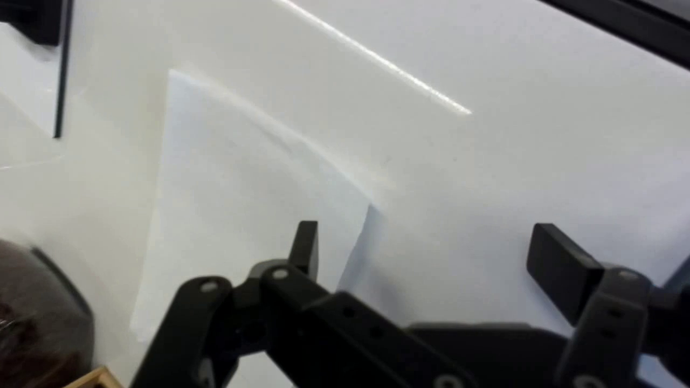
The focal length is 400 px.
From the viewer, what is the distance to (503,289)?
0.647ft

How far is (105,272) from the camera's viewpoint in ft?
1.285

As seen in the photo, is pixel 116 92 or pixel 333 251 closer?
pixel 333 251

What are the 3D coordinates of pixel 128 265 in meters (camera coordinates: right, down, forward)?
(-0.206, 0.066, 0.370)

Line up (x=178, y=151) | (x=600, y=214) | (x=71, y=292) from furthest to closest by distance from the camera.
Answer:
(x=71, y=292) → (x=178, y=151) → (x=600, y=214)

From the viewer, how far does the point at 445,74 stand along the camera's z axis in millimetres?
191

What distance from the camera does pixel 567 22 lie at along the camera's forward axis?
162 mm

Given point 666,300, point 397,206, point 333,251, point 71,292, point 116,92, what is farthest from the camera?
point 71,292

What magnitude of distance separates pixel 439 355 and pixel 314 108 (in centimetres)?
18.2

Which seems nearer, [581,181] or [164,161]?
[581,181]

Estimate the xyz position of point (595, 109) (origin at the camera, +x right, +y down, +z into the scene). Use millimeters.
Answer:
(102, -36, 163)

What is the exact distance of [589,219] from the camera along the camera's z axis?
17.2 cm

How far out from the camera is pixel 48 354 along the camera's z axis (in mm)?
395

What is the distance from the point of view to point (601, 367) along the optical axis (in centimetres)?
7.3

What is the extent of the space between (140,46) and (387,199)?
229 mm

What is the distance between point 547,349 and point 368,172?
147 mm

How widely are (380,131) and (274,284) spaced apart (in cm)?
12.6

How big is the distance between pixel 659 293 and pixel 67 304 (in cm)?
47.4

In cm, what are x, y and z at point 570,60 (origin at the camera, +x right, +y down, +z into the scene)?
(9.2, -5.6, 16.4)

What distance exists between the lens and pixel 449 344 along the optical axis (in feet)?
0.295

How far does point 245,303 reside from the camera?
0.362 feet

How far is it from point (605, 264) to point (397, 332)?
0.133 metres

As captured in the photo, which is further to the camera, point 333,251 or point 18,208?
point 18,208
